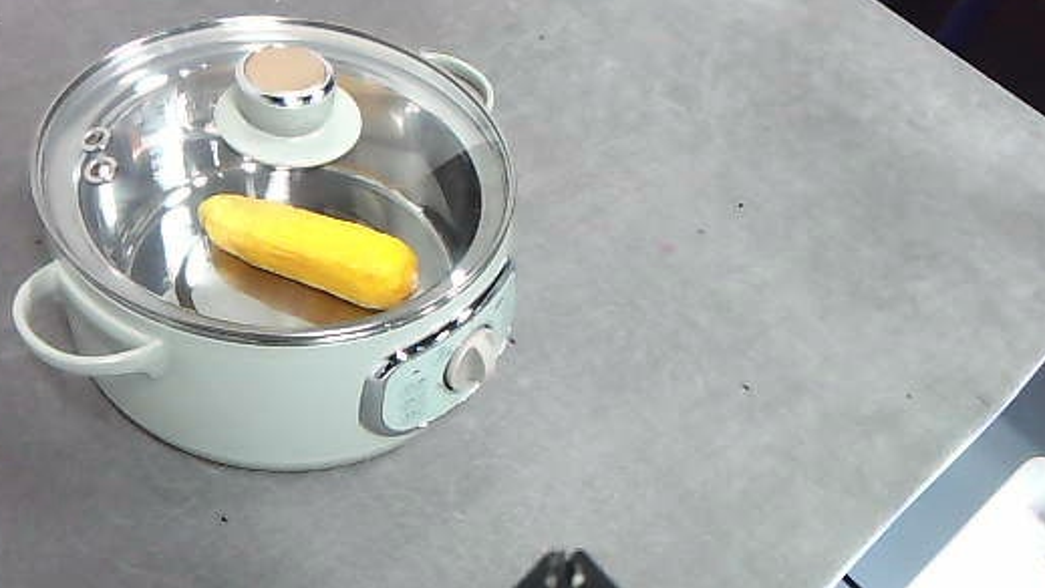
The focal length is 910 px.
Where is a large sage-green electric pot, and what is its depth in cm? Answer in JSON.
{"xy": [270, 387], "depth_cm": 44.3}
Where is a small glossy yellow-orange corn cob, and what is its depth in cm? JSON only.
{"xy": [311, 248], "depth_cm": 52.5}
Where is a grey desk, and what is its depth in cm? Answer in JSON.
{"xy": [752, 299], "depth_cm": 68.5}
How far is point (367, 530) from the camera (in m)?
0.526
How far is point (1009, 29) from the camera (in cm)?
162.5
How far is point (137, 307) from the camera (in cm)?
41.9
